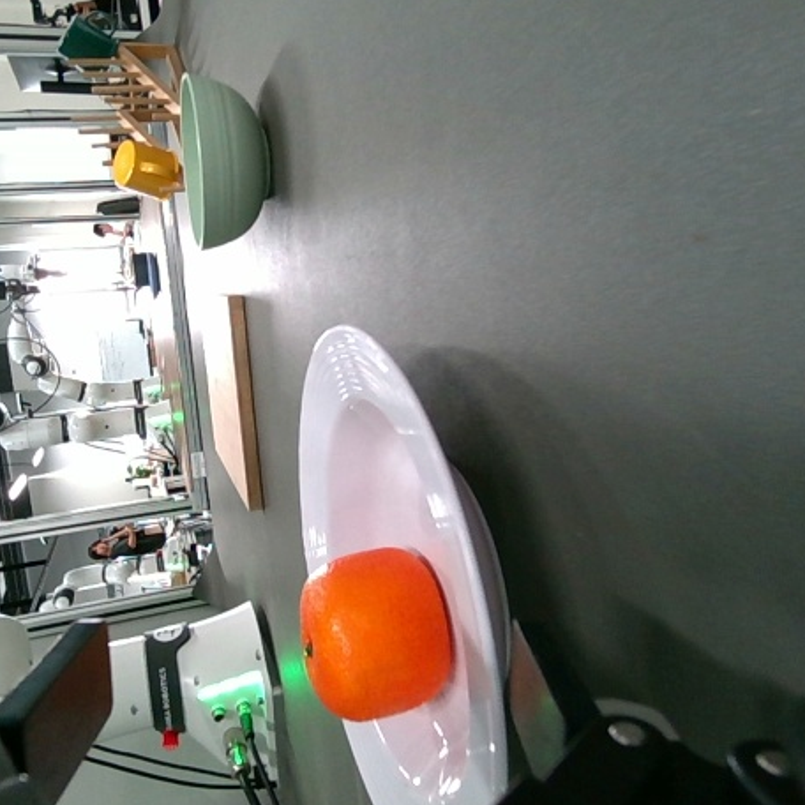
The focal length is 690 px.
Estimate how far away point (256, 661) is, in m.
0.836
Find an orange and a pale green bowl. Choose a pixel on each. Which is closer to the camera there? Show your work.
Orange: at (375, 609), depth ≈ 27.3 cm
Pale green bowl: at (225, 152), depth ≈ 48.8 cm
Compare the depths: 27.3 < 48.8
Closer: orange
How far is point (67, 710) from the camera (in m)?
0.130
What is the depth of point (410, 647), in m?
0.268
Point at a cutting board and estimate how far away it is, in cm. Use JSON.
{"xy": [225, 318], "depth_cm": 76.6}
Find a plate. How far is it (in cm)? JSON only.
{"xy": [378, 486], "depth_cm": 33.1}
